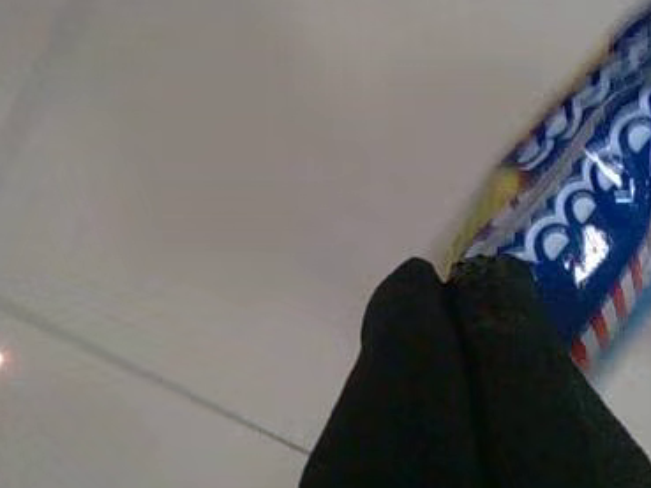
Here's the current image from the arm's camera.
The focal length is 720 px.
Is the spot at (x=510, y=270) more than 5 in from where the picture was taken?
nope

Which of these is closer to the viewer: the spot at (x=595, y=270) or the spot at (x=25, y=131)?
spot at (x=595, y=270)

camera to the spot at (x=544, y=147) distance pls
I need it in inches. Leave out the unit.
4.9

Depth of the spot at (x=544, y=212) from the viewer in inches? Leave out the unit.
4.6

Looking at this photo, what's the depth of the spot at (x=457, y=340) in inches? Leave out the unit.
3.0

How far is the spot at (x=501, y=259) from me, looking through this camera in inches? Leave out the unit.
3.6

